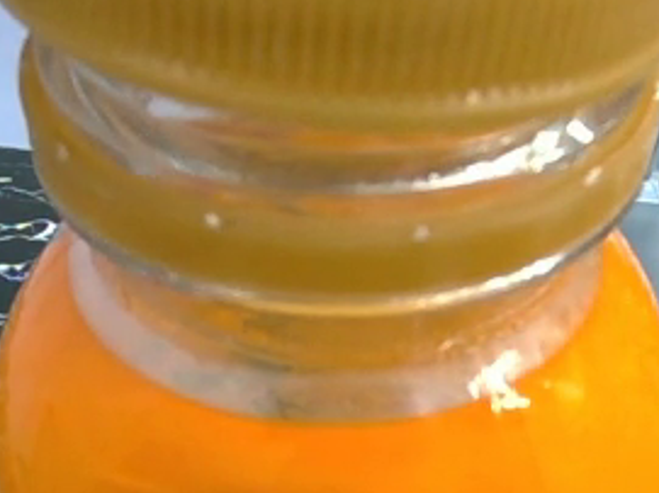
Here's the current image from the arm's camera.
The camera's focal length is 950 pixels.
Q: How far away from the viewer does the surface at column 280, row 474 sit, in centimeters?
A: Around 6.2 centimeters.
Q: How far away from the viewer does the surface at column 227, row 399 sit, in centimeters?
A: Around 6.3 centimeters.
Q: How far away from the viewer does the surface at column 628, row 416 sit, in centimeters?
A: Around 7.2 centimeters.
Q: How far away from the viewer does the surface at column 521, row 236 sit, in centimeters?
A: Around 5.8 centimeters.
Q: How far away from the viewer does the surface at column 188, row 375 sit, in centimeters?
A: Around 6.4 centimeters.
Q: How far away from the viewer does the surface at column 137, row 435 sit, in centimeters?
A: Around 6.5 centimeters.
